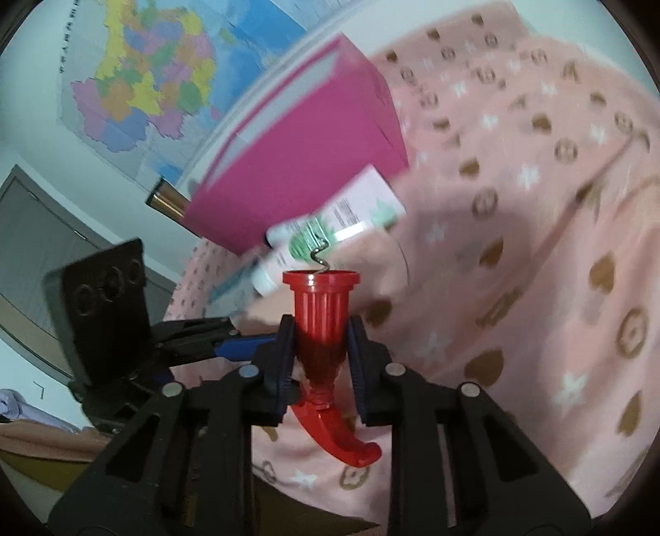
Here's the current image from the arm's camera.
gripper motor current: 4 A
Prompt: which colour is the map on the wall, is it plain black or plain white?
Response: Multicoloured

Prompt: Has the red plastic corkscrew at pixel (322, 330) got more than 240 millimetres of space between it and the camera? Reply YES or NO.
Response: NO.

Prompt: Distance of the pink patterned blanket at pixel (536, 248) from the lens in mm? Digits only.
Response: 98

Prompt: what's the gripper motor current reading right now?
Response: The gripper motor current is 4 A.

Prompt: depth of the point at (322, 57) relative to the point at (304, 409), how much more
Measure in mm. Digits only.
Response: 180

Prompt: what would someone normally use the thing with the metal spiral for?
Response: pulling corks from bottles

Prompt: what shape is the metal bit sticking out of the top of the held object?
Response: a spiral

